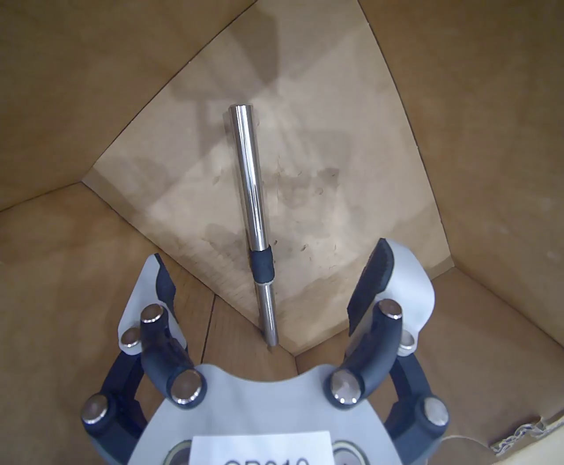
Compare the depth of the surface at (281, 330) and the metal rod at (252, 189); which is closer to the camera?
The metal rod at (252, 189).

Compare the depth of the surface at (430, 137) and the surface at (146, 454); which is closer to the camera?
The surface at (146, 454).

Compare the depth of the surface at (271, 126) and the surface at (335, 377); which is closer to the camera?
The surface at (335, 377).

how far is it the surface at (265, 272) to the metal rod at (252, 189)
(in m)
0.079 metres.

does the surface at (265, 272) sit further than 0.4 metres away from the lens
No.

How far away does the surface at (144, 196) sit from the point where this was shot (m)?
0.176 metres.

